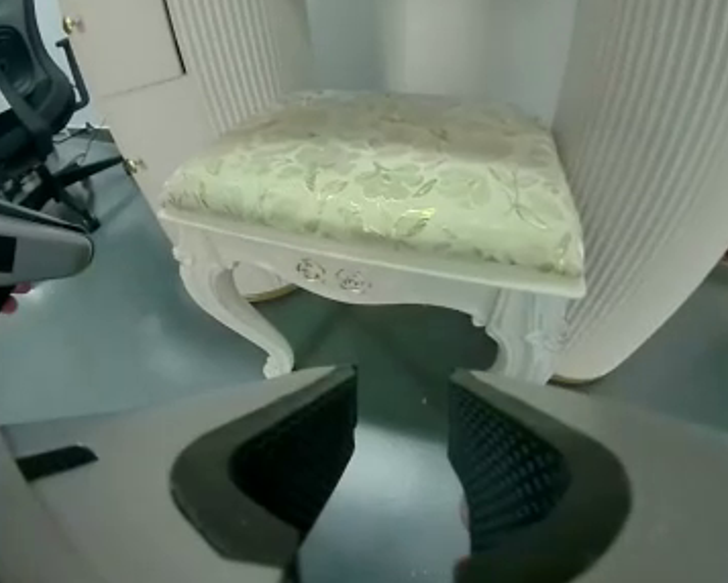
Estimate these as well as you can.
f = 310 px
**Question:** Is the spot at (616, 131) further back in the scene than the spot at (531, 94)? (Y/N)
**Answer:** N

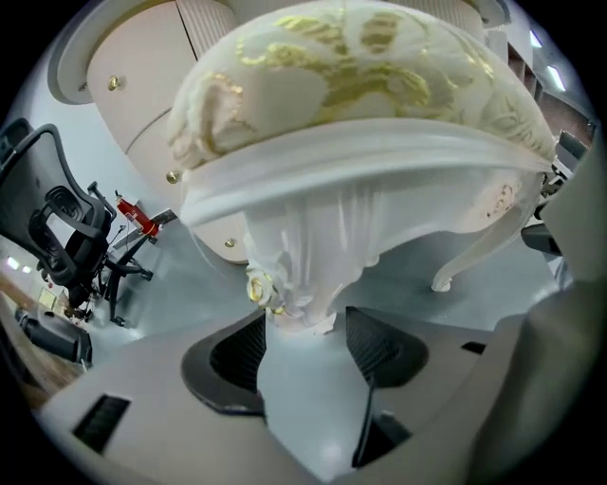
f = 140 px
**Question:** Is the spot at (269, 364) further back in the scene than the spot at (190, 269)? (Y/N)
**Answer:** N

